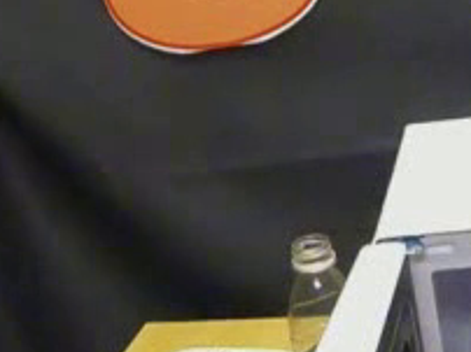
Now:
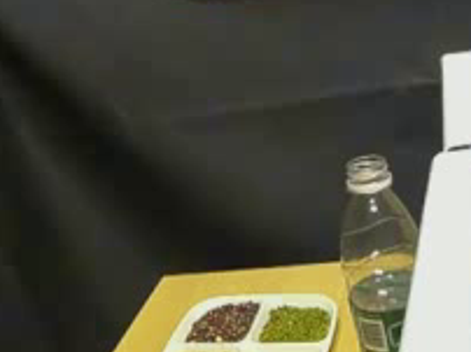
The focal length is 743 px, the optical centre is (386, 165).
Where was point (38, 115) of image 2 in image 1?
[29, 165]
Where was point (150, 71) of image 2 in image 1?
[135, 126]
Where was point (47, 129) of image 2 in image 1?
[38, 178]
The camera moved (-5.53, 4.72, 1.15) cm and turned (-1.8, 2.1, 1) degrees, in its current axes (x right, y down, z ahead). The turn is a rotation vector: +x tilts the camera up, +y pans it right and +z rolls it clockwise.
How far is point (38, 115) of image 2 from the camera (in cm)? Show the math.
In image 1: (29, 165)
Lens distortion: too large to triangulate
Estimated depth: about 79.7 cm
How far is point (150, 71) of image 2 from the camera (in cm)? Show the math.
In image 1: (135, 126)
Lens distortion: too large to triangulate
Estimated depth: about 79.0 cm
